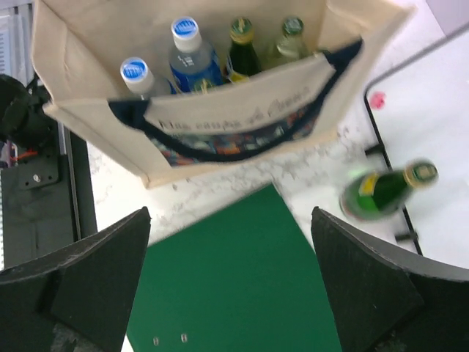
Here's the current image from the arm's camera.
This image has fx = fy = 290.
Input: Can I get the width of the blue label at <185, 27> in centimetres?
Output: ~2.6 cm.
Input: Looking at this photo, what's the depth of the green Perrier bottle at <377, 194> in centimetres?
Output: ~34.9 cm.
Input: How far into the scene is the Chang bottle at <243, 64>, counting from the camera in centimetres?
Output: ~38.6 cm.
